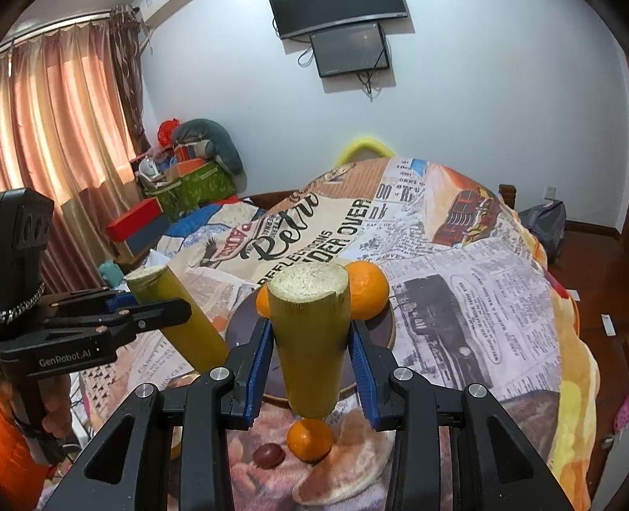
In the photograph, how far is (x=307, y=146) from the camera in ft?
4.99

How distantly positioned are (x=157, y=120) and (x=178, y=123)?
31.0 cm

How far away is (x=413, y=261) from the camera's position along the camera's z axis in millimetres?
351

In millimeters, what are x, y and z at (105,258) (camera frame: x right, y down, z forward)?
(-1509, 6, 1385)

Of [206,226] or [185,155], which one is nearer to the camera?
[206,226]

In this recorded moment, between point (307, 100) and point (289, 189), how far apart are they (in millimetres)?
636

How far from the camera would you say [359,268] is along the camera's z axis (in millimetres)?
267

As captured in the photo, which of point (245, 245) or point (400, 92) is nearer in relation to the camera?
point (245, 245)

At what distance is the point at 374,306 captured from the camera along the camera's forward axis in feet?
0.83

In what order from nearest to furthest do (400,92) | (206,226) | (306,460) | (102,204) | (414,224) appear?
(306,460) < (414,224) < (206,226) < (400,92) < (102,204)

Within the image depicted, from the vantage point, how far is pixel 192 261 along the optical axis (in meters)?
0.49

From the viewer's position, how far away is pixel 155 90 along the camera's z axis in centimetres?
151.0

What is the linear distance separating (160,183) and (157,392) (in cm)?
185.8

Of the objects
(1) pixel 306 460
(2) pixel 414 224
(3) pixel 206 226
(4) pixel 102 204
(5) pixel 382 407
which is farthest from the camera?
(4) pixel 102 204

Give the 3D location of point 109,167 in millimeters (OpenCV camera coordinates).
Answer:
(-1464, -656, 1308)

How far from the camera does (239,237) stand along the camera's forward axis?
0.51m

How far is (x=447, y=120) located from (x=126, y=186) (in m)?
2.17

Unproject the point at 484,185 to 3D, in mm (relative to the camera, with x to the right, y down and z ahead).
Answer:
(1039, -440, 1264)

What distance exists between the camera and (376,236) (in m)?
0.46

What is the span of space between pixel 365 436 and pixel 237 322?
206 mm

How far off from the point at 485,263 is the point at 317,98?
1393mm

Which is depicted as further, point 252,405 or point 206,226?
point 206,226

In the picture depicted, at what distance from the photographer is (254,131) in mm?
1552
